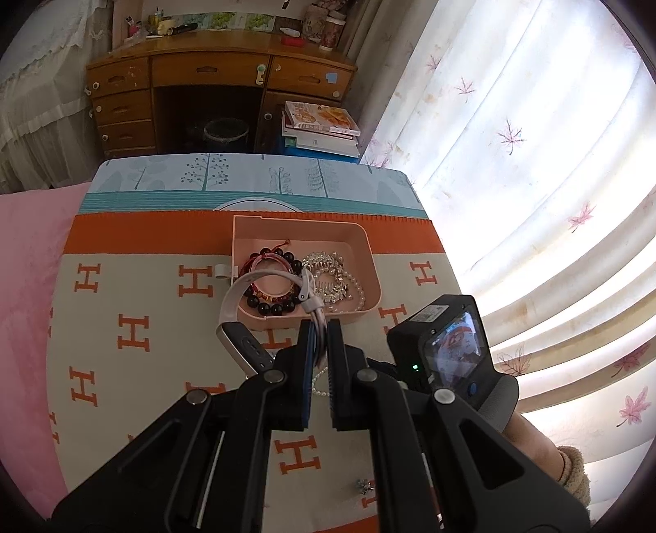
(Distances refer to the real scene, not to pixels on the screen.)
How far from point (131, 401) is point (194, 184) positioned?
36.8 cm

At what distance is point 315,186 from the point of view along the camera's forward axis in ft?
1.581

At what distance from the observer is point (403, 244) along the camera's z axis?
18.29 inches

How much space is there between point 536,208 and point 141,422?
0.692 m

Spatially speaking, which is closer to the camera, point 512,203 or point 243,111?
point 512,203

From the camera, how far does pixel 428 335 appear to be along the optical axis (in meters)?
0.151

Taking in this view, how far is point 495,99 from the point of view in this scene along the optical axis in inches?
14.41

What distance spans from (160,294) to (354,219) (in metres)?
0.349

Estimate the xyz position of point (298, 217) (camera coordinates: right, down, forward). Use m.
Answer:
(-0.040, -0.070, 0.425)

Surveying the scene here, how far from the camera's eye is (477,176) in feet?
1.491

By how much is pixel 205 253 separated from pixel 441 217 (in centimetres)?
52.6

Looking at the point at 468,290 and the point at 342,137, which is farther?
the point at 342,137

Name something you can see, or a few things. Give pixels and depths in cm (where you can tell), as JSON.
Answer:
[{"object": "small earring", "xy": [365, 486]}, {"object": "wooden desk", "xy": [213, 77], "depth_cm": 81.2}, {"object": "white-banded watch", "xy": [234, 304]}, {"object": "pink tray", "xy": [365, 245], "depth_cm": 37.7}]

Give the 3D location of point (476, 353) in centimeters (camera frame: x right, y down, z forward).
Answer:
(11.9, 7.3, 15.8)

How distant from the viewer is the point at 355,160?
37.22 inches

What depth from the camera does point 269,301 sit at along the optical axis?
326 mm

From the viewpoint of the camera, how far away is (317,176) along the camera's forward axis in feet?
1.644

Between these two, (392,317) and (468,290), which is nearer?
(392,317)
